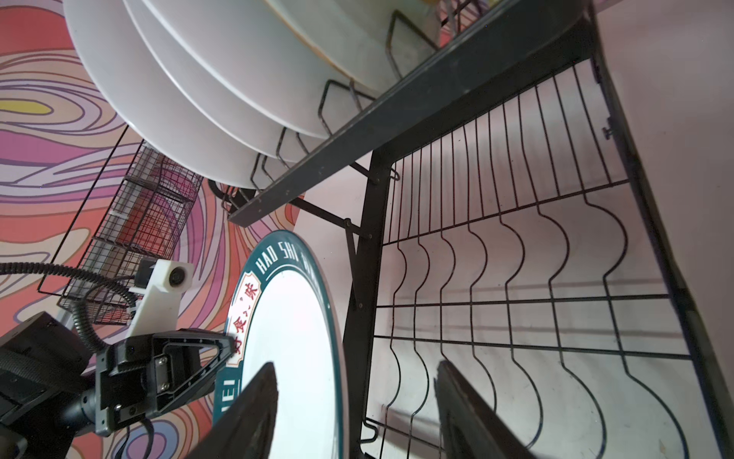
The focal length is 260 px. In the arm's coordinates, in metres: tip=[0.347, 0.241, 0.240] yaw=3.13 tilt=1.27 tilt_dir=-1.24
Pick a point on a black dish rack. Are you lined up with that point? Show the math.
Black dish rack: at (498, 139)
Spot straight below the gripper: (537, 407)
Error right in the image ≈ 0.065 m (measured parallel to the ground, though from here the point appears left of the landing spot)
Error up in the image ≈ 0.253 m
Image right, in the arm's axes = (cos(yaw), sin(yaw)) = (cos(3.13), sin(3.13)) = (-1.000, 0.012)
Image up, in the arm's axes = (-sin(yaw), cos(yaw)) = (-0.012, -1.000)
Move = error right * image right + error up * image up = 0.065 * (-1.000, 0.012) + 0.253 * (-0.012, -1.000) = (-0.068, -0.252) m
Target = tip + move = (0.347, 0.241) + (-0.068, -0.252) = (0.279, -0.011) m
Length of the move = sqrt((-0.068)^2 + (-0.252)^2) = 0.261 m
Lined up (within 0.02 m)? 0.261 >= 0.02, so no
